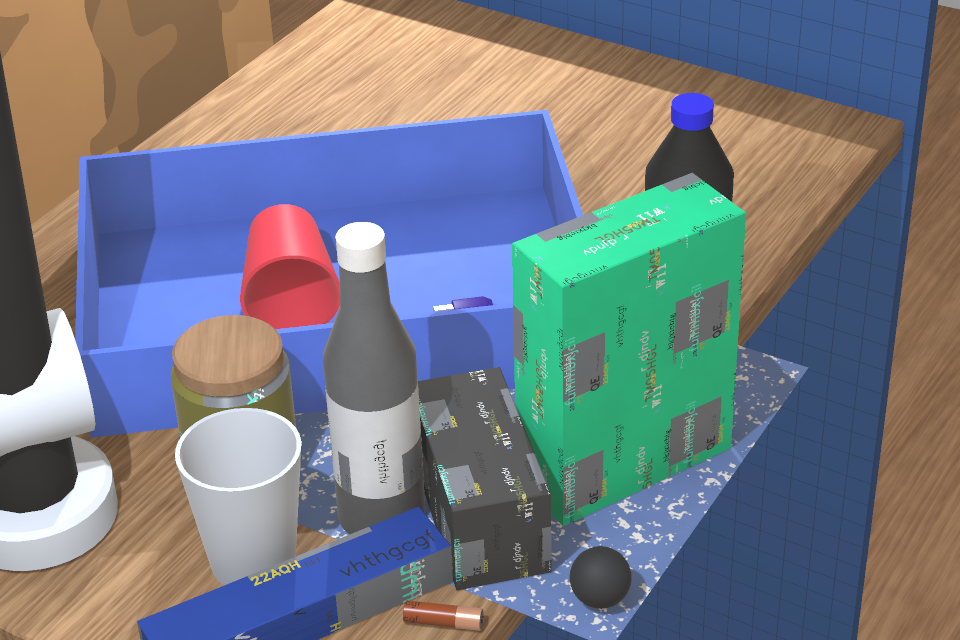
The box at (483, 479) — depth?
That's 127 cm.

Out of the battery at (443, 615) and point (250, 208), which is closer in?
The battery at (443, 615) is closer to the camera.

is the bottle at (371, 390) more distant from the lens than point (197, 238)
Nope.

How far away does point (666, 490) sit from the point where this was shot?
Point (666, 490) sits about 136 cm away.

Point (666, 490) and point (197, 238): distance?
Around 48 cm, point to point.

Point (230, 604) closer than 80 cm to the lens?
Nope.

